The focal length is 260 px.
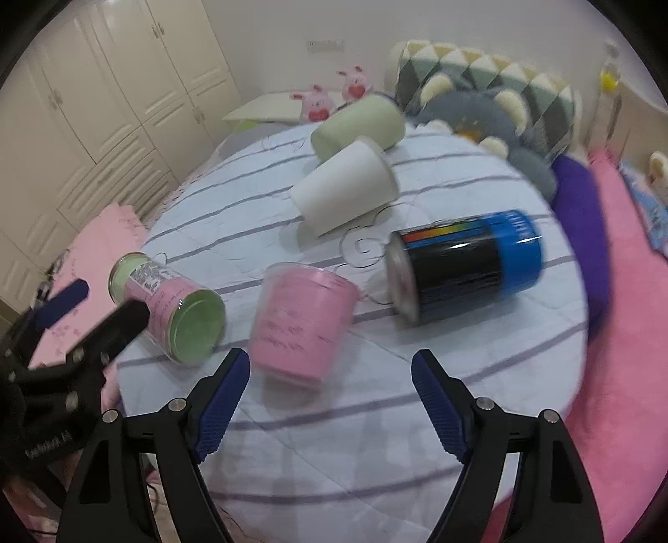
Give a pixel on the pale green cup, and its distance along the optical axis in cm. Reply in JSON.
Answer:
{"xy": [359, 123], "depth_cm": 25.5}

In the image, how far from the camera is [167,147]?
53.22 inches

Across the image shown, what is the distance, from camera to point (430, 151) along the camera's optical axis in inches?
11.44

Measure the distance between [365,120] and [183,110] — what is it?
5.952ft

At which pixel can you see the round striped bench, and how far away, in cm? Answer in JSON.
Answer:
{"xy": [418, 418], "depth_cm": 14.7}

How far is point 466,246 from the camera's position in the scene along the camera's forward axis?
140 mm

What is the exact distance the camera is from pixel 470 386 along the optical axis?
0.15m

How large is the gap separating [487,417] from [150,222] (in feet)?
5.17

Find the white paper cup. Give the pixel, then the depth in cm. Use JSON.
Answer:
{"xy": [345, 188], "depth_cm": 20.9}

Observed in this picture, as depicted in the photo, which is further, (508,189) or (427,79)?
(427,79)

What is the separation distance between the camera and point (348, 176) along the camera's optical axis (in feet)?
0.67

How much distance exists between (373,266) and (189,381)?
19.1 cm

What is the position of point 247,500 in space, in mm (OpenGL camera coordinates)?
(-59, -156, -131)

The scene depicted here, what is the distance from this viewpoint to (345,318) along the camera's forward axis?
16.0 cm

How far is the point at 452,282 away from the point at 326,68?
1469 millimetres

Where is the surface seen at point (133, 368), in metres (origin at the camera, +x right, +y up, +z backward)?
(-0.209, -0.088, -0.206)

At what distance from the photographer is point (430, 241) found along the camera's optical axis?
14.6 cm

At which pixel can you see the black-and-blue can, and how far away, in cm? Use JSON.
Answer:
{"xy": [464, 267], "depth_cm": 14.0}

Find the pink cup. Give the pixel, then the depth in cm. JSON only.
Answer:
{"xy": [303, 324], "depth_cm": 14.6}

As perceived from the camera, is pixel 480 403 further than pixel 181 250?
No

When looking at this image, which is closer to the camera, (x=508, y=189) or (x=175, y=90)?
(x=508, y=189)

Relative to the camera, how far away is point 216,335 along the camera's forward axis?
20.6 cm
